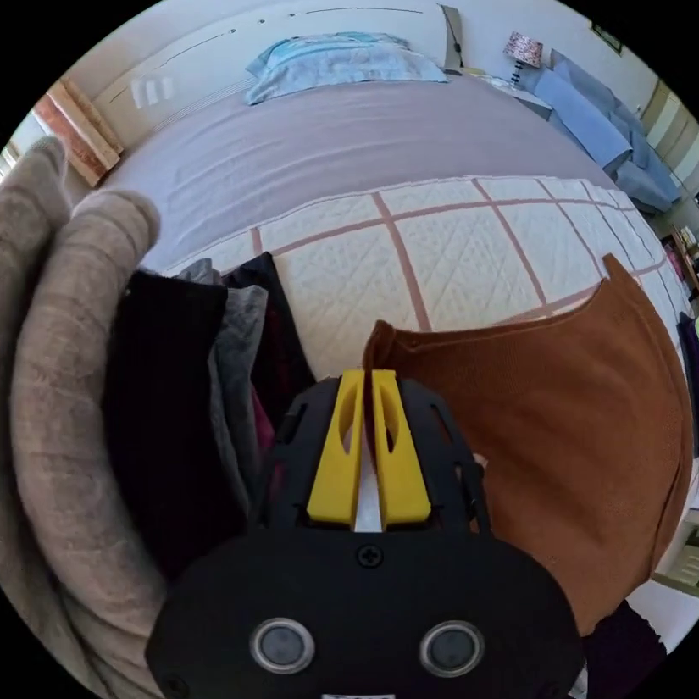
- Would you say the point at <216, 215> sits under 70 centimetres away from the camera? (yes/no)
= Yes.
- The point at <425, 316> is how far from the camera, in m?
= 0.269
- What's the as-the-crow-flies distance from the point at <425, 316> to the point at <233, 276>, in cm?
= 25.3
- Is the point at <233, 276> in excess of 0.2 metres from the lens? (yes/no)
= Yes.
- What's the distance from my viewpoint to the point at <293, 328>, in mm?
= 279
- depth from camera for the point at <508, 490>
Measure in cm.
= 20.2
